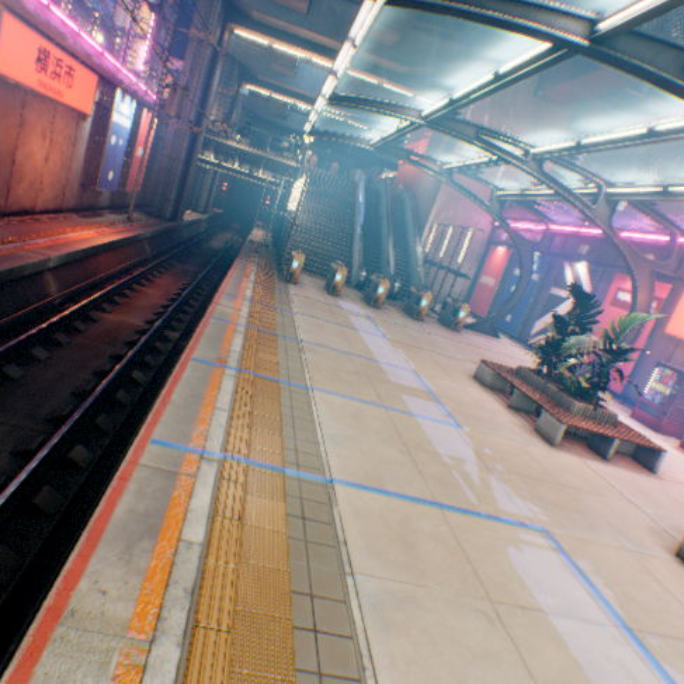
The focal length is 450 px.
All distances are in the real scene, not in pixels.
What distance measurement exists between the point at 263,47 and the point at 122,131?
75.3 feet

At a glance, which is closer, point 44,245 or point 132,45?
point 44,245

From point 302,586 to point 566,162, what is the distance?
14.6m

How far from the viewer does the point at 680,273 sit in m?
16.6

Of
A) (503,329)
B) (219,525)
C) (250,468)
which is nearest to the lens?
(219,525)

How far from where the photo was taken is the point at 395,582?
479cm

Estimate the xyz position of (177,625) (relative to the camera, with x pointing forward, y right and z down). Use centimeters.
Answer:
(353, -126, 214)

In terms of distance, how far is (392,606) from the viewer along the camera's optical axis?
4487 millimetres

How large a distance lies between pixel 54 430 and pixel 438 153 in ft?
96.5

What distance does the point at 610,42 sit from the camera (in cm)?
663

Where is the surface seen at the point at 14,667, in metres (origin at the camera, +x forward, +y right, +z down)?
(2.87, -2.08, 2.05)

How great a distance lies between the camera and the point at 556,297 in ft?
72.5

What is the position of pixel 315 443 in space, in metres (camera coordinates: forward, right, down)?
(6.93, -0.43, 1.50)

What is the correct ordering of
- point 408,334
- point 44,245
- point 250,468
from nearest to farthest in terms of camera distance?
point 250,468
point 44,245
point 408,334

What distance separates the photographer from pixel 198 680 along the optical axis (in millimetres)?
3221

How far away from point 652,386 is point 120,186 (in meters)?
25.2

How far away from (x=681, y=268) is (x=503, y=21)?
14098mm

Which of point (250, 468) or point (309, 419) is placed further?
point (309, 419)

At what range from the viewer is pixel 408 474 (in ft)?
22.9

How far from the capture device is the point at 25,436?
21.7ft

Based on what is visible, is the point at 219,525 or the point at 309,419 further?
the point at 309,419

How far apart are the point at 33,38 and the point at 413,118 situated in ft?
37.4

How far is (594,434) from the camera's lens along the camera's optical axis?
36.5 ft
